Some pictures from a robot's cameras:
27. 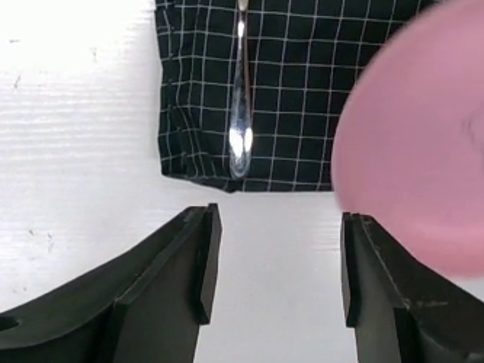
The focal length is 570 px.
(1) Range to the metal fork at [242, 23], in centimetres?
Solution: 36.1 centimeters
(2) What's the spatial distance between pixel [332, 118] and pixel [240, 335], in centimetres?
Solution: 18.0 centimeters
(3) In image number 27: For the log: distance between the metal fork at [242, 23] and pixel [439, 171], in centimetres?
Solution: 15.4 centimeters
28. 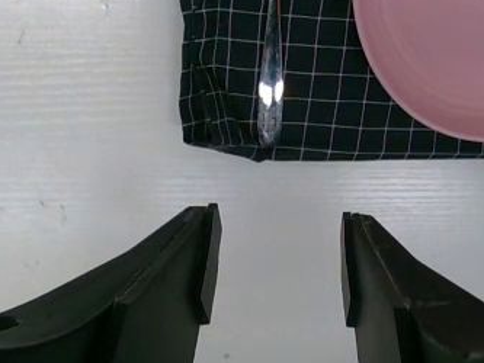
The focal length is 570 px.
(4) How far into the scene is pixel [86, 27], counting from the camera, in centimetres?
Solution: 32.1 centimeters
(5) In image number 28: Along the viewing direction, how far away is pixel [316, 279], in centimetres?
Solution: 40.1 centimeters
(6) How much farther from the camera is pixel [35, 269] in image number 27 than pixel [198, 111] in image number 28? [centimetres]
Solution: 6.4 centimeters
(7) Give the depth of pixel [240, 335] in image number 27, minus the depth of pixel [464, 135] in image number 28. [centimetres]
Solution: 9.8 centimeters
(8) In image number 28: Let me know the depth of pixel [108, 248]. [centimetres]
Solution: 37.7 centimeters
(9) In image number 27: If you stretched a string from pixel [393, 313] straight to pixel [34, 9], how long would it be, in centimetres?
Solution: 33.0 centimeters
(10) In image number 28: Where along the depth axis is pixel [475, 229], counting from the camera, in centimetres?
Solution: 40.0 centimeters
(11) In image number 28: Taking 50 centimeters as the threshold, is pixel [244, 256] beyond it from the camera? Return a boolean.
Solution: False
